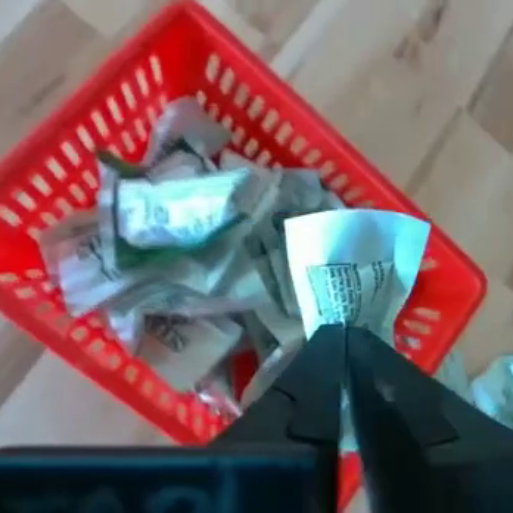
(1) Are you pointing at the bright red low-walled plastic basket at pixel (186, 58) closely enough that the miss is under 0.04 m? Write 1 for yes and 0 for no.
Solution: 0
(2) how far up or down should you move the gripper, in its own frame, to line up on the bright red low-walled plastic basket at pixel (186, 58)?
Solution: up: 0.068 m
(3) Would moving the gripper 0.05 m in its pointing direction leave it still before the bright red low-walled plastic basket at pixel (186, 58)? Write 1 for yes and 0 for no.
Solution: 1
